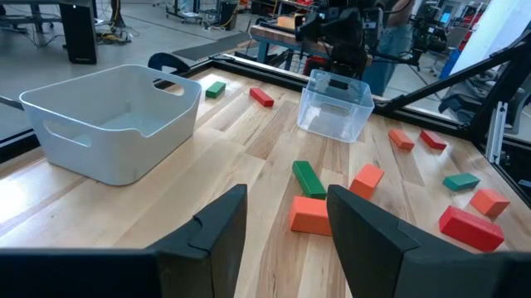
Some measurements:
The left-right offset of the green block at (312, 187) with respect to the end effector is 50 mm right.
To be level with the red block at (469, 228), the gripper must still advance 193 mm.
Counting only the direction the gripper points, the orange block at (309, 214) is ahead of the jaw tips by 161 mm.
Lining the jaws up with the orange block at (309, 214) requires a translation of 36 mm right and 113 mm down.
Projected onto the approach axis, the distance from the fingertips to the green block at (312, 187) comes to 230 mm.
The side of the gripper that the red block at (469, 228) is on is the right.
The TCP, moving up or down in the tool frame to center on the red block at (469, 228), needs to go 155 mm down.
